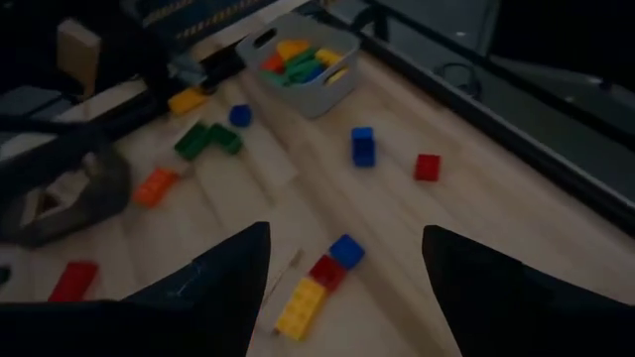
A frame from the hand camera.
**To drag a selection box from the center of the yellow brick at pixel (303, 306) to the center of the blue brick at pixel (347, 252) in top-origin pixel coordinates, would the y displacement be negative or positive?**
negative

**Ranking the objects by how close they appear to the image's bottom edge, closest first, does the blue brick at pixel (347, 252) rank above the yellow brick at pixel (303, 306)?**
no

